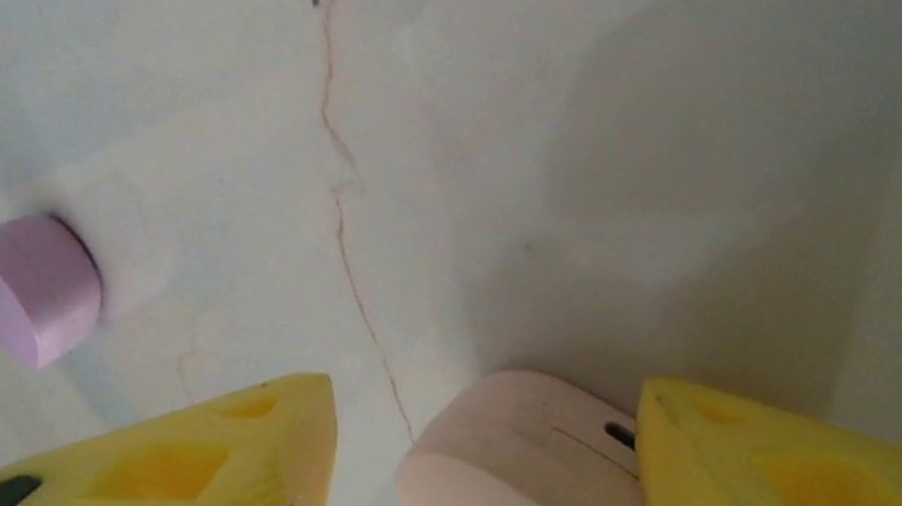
Prompt: How far is the pink oval case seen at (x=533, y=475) laterally from where the fingertips are (metres)?
Response: right 0.006 metres

Prompt: Looking through the gripper camera, what's the vertical distance between the gripper's aim line and the pink oval case (metres)?
Response: down 0.004 metres

